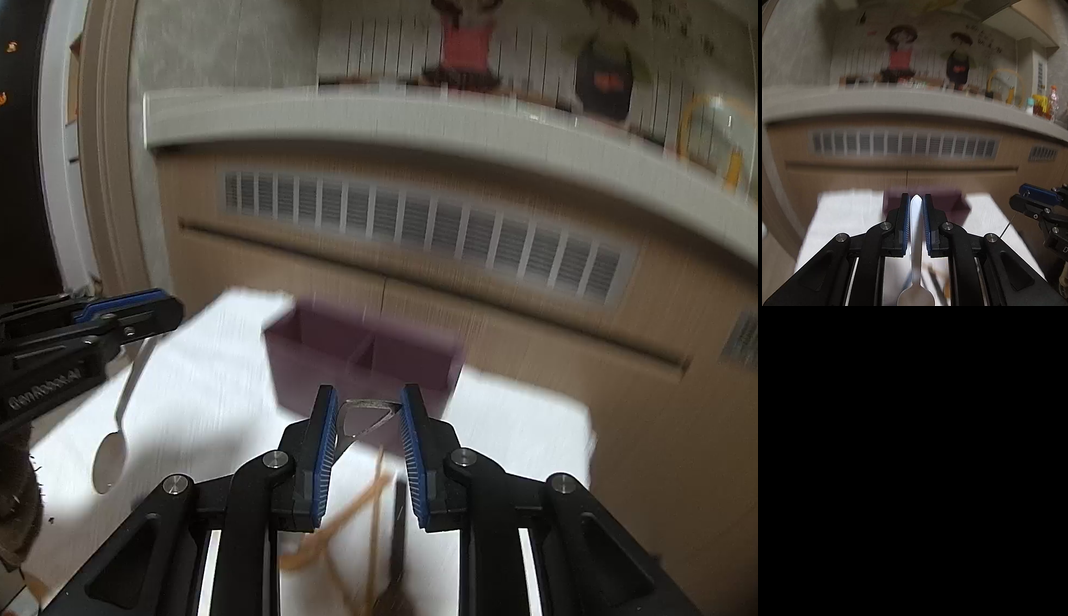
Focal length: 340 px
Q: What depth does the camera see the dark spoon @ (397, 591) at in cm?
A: ~19.4 centimetres
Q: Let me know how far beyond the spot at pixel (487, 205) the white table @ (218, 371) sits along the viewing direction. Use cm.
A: ~5.6 centimetres
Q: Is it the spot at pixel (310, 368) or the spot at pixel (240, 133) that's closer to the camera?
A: the spot at pixel (310, 368)
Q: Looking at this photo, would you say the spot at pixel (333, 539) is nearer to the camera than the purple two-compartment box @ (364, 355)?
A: yep
